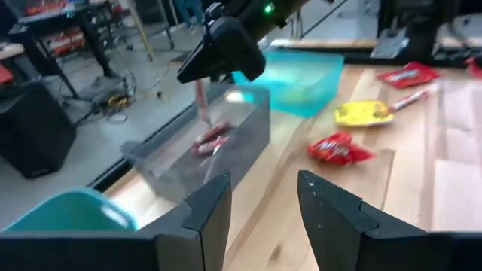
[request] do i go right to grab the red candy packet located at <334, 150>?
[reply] yep
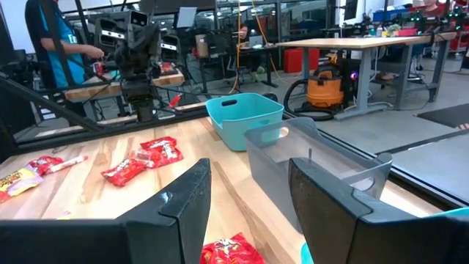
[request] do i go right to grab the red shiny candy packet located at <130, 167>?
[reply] nope
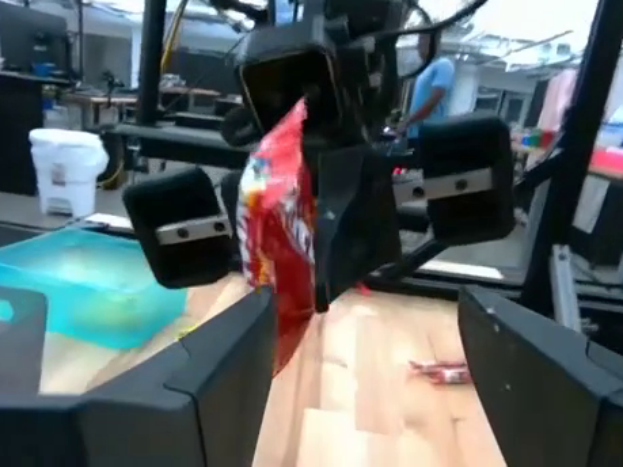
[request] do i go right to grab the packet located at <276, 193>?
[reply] nope
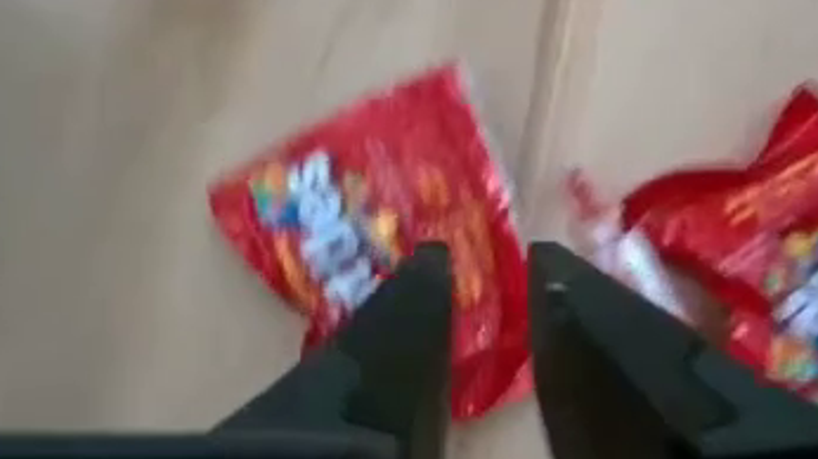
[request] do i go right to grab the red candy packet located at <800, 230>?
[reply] yep
